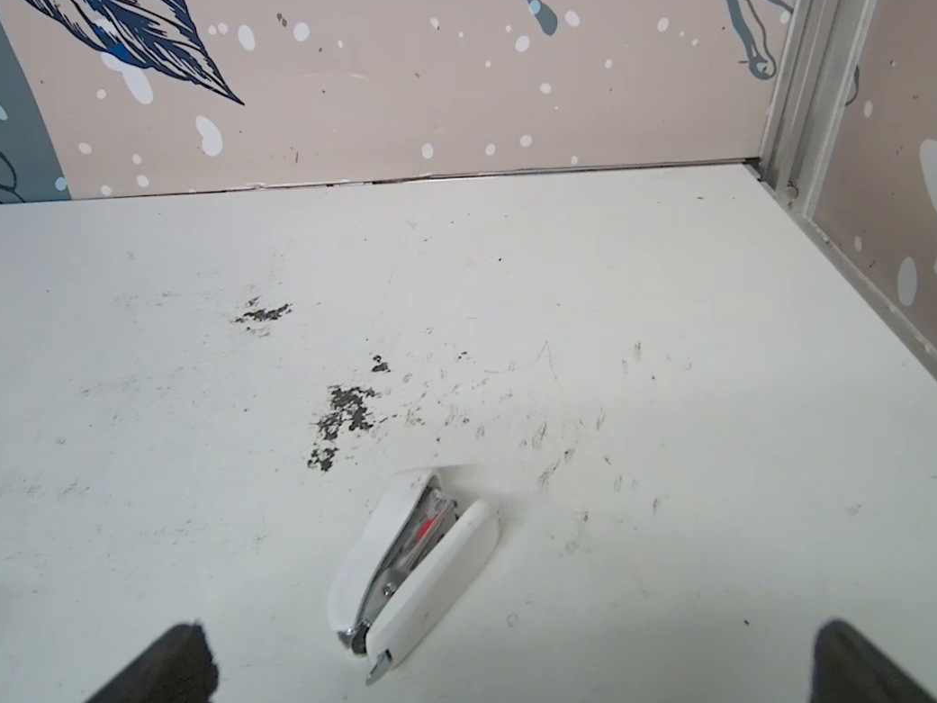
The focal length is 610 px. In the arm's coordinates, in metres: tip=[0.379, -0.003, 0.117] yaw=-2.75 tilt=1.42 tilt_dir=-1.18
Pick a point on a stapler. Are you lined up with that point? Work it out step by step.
Stapler: at (426, 545)
Where the gripper would land, going straight down: below the image
Error right in the image: about -0.026 m
Error up in the image: about 0.075 m
Image right, in the arm's axes = (cos(yaw), sin(yaw)) = (cos(-2.75), sin(-2.75)) = (-0.924, -0.382)
Image up, in the arm's axes = (-sin(yaw), cos(yaw)) = (0.382, -0.924)
Move = error right * image right + error up * image up = -0.026 * (-0.924, -0.382) + 0.075 * (0.382, -0.924) = (0.053, -0.059) m
New position = tip + move = (0.379, -0.003) + (0.053, -0.059) = (0.432, -0.062) m
Distance to move = sqrt(0.053^2 + (-0.059)^2) = 0.079 m
Lined up (within 0.02 m)? 0.079 >= 0.02, so no
